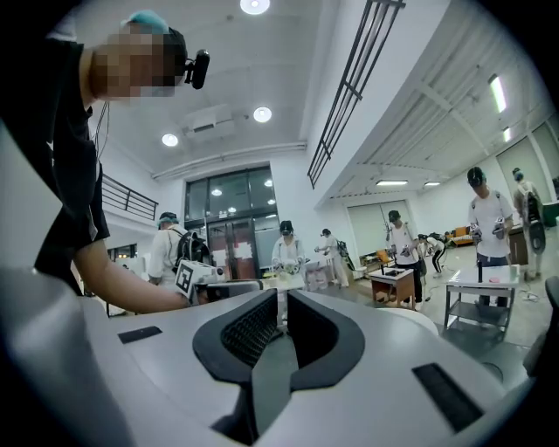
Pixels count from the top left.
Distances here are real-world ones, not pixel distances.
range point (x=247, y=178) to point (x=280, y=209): 1.77 m.
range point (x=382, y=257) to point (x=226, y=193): 5.74 m.
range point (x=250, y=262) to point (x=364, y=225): 4.11 m.
